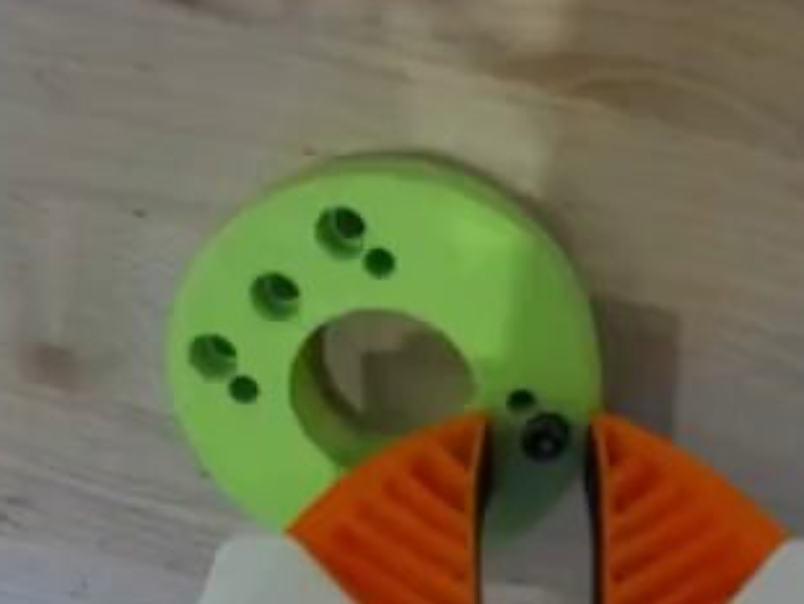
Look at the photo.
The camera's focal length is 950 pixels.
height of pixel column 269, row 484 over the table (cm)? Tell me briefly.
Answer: Its height is 2.0 cm.
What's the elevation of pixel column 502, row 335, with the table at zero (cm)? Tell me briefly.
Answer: Its height is 2.1 cm.
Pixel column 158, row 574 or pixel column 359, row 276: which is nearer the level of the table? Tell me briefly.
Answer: It's pixel column 158, row 574.
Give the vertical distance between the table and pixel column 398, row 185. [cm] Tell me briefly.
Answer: Its height is 1.9 cm.
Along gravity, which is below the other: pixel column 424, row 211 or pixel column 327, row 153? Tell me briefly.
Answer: It's pixel column 327, row 153.
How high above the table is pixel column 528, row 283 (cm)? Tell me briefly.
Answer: It's 2.0 cm up.
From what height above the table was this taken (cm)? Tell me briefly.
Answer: The camera is at 19.6 cm.
